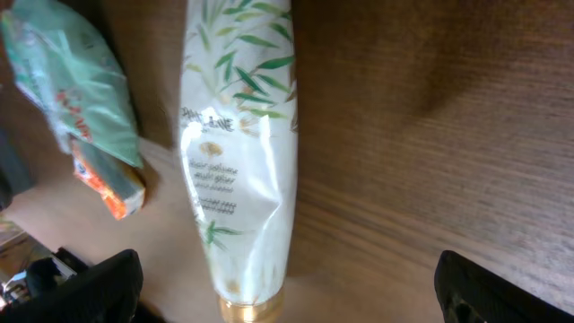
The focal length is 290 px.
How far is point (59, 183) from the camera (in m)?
0.41
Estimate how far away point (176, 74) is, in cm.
18.7
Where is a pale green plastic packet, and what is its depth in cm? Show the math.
Position in the image: (68, 74)
Opposite edges: (41, 109), (114, 58)
Size in pixels = sqrt((114 - 41)^2 + (109 - 58)^2) = 89 px
Real size ≈ 6.0 cm
Depth = focal length * real size / size in pixels = 290 * 6.0 / 89 = 19.6 cm
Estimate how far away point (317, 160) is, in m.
0.16
